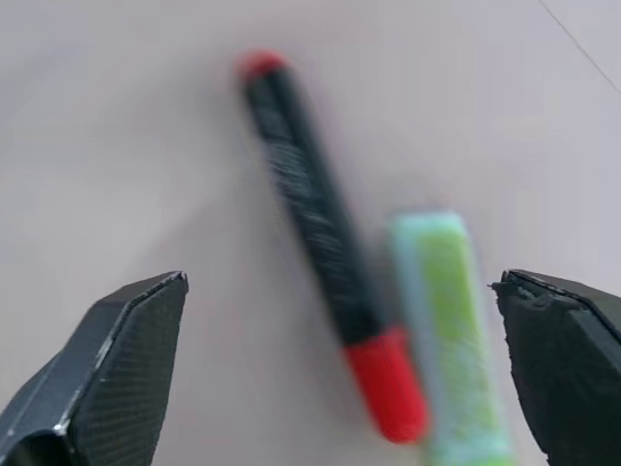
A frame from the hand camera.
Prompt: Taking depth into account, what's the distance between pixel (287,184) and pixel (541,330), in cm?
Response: about 8.5 centimetres

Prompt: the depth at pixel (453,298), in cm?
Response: about 14.7 centimetres

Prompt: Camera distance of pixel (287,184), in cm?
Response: about 14.2 centimetres

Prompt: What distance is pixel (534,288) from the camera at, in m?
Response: about 0.086 metres

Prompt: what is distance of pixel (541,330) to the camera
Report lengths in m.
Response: about 0.080 metres

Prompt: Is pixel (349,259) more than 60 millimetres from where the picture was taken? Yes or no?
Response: yes

